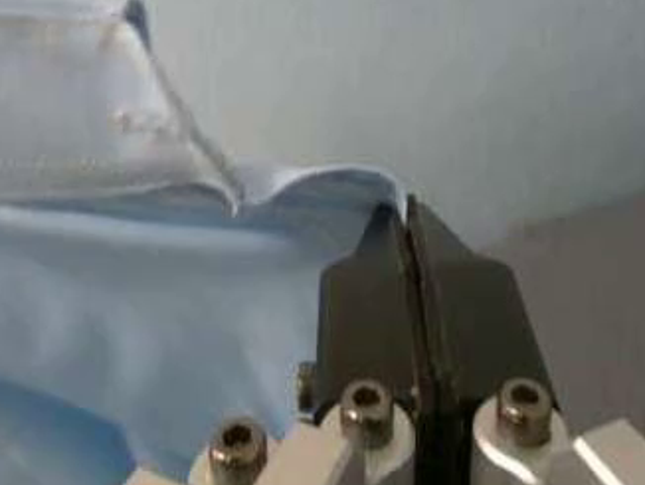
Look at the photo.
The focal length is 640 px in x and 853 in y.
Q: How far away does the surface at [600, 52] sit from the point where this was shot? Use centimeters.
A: 44.9 cm.
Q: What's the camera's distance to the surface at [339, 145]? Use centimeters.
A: It's roughly 56.8 cm from the lens.
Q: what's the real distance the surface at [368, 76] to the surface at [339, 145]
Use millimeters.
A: roughly 60 mm
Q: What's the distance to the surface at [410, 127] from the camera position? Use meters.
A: The camera is 0.538 m from the surface at [410, 127].
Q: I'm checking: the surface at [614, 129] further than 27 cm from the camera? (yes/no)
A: yes
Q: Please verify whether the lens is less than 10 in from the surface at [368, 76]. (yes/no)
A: no
